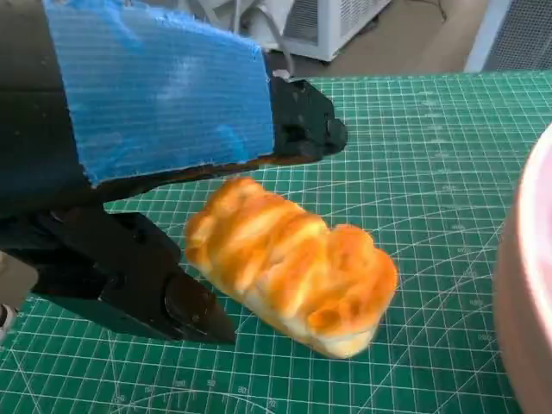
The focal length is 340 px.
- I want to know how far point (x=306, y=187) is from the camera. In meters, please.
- The camera sees point (x=306, y=187) at a depth of 0.232 m.
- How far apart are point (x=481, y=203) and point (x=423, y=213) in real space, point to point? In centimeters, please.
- Measured in 3D, the distance from point (x=481, y=203) to point (x=423, y=213) is 3.7 cm.
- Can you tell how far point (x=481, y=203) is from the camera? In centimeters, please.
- The estimated depth of point (x=481, y=203) from the camera is 20.7 cm.
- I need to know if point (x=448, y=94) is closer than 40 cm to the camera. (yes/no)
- yes
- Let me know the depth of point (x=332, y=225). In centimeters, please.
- Seen from the camera, point (x=332, y=225) lies at a depth of 21.1 cm.
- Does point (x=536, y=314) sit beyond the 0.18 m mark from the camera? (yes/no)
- no
